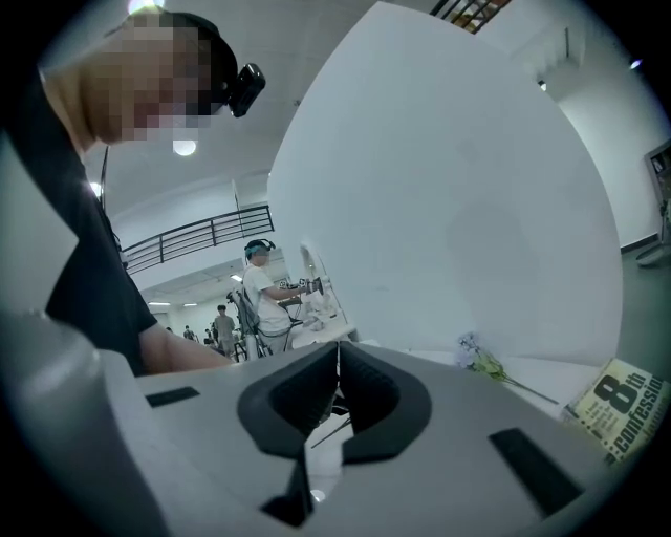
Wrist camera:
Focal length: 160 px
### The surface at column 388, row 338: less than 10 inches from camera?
no

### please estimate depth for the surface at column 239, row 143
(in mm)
Around 3376 millimetres.

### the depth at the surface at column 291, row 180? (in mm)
Looks like 1615 millimetres.

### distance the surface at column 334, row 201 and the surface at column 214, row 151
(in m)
approx 4.970 metres

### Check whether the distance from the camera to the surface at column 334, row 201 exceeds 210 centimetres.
no

